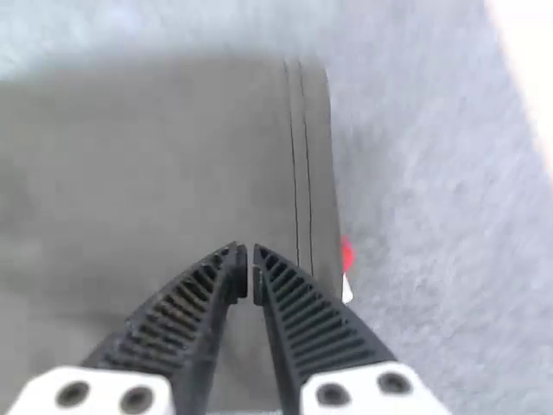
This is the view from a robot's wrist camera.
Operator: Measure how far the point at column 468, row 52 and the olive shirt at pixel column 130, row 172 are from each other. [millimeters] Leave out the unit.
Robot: 247
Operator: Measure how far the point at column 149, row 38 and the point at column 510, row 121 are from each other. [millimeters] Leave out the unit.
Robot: 254
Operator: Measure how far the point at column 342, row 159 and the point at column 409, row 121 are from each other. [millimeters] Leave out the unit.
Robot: 56
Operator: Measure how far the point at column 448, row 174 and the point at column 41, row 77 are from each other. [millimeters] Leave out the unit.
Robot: 260
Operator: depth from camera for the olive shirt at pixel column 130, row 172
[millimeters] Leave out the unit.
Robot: 177
